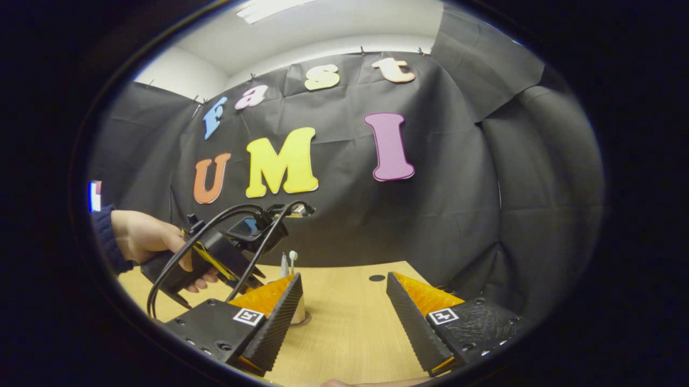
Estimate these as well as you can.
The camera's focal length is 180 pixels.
**Estimate how far the point at <341, 200> lies from the point at <395, 91> in the physical scene. [centimetres]**
62.1 centimeters.

**Estimate how far the point at <356, 171> lies from the point at <371, 116> in the physical scene. [centimetres]**
25.1 centimeters.

**Estimate how far the point at <285, 163> lies from the point at <262, 123> in the physical scene. [centimetres]**
32.5 centimeters.

**Find the distance between the point at <341, 200> and the camera. [centimetres]**
63.1 centimeters.

**From the camera, how far is the point at <487, 177> (centimetres)?**
51.8 centimeters.

**Of the point at <371, 116> and the point at <285, 163>, is the latter farther from the camera? Yes or no?**
Yes.

**I want the one farther from the camera, the point at <262, 123> or the point at <395, 91>.**
The point at <262, 123>.

